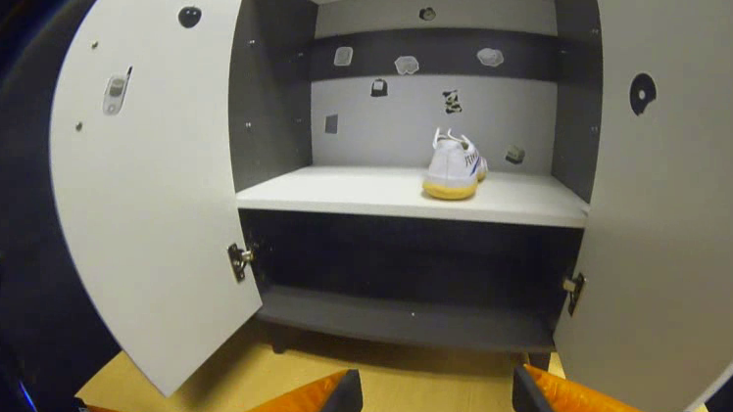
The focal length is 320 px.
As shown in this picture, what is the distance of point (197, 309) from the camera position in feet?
1.109

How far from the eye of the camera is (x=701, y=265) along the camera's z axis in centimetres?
9.4

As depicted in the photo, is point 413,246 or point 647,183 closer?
point 647,183

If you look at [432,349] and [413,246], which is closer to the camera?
[432,349]

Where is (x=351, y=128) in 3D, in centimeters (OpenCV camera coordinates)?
(-3.6, -18.0, 62.6)

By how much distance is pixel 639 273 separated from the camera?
0.536 feet

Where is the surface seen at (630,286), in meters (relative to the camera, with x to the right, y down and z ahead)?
(0.205, 0.069, 0.172)

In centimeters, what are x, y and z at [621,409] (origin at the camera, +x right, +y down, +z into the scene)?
(8.5, 8.1, 5.7)

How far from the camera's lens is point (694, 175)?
106mm

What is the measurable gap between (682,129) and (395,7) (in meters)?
0.590

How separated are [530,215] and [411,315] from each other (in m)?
0.241

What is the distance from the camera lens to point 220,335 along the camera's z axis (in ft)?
1.206

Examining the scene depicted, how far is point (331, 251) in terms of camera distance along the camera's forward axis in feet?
2.137

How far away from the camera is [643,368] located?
0.123 m

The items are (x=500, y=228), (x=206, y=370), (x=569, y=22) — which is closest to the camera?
(x=569, y=22)

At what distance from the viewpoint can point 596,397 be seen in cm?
7.1

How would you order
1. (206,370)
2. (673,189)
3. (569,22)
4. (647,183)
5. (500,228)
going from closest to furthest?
1. (673,189)
2. (647,183)
3. (569,22)
4. (206,370)
5. (500,228)

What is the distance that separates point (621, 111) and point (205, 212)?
1.567 feet

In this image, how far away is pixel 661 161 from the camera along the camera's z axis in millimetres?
143

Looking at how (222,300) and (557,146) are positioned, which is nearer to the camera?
(222,300)

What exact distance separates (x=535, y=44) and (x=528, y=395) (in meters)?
0.617

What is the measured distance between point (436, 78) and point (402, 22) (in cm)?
16.0

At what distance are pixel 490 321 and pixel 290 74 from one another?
1.939 feet
